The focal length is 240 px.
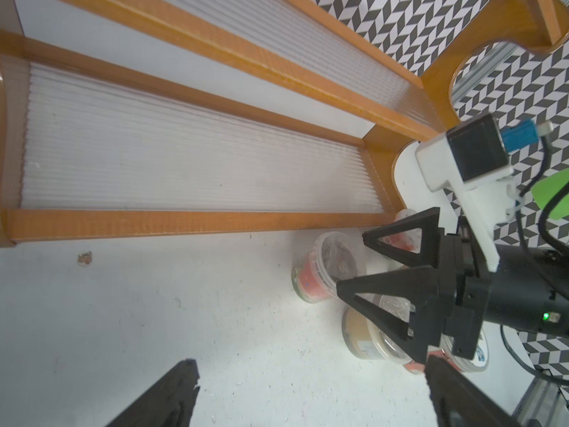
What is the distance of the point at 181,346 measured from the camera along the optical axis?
0.666 ft

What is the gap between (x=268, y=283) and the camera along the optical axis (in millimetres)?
271

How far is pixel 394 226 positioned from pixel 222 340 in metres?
0.202

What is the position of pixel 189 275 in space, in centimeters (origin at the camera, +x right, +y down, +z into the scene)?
(-9.1, 5.8, 23.4)

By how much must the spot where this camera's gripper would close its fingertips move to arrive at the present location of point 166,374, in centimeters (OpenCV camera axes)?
(-4.5, -0.5, -1.2)

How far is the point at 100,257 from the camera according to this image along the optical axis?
0.681ft

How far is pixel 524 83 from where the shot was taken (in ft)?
1.959

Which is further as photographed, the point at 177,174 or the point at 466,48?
the point at 466,48

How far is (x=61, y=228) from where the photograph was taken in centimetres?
19.5

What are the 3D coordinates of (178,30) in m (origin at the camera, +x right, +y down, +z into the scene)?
(-0.056, -0.091, 0.137)

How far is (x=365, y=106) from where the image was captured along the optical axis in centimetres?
22.6

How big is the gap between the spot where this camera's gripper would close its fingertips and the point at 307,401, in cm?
18.6

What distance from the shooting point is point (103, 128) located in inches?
10.26

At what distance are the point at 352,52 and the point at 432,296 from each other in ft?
0.917

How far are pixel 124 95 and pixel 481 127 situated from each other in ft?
1.129

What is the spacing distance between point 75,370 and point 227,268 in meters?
0.131

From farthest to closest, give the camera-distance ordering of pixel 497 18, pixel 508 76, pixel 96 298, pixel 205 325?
pixel 508 76
pixel 497 18
pixel 205 325
pixel 96 298

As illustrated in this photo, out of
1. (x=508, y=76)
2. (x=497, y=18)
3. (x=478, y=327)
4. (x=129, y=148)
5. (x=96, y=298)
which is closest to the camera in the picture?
(x=478, y=327)

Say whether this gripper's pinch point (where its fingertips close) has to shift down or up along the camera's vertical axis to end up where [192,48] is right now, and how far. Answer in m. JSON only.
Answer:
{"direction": "up", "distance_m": 0.144}

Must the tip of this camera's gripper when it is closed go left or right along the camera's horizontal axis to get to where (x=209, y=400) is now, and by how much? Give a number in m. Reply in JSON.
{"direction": "left", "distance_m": 0.068}

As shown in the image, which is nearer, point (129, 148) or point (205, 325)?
point (205, 325)

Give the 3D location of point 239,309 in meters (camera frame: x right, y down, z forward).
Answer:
(-0.045, 0.093, 0.241)

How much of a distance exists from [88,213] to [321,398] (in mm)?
272

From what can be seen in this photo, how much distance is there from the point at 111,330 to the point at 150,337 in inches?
1.10

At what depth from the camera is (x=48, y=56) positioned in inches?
10.32

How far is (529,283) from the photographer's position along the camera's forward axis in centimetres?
14.7

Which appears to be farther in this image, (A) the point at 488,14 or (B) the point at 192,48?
(A) the point at 488,14
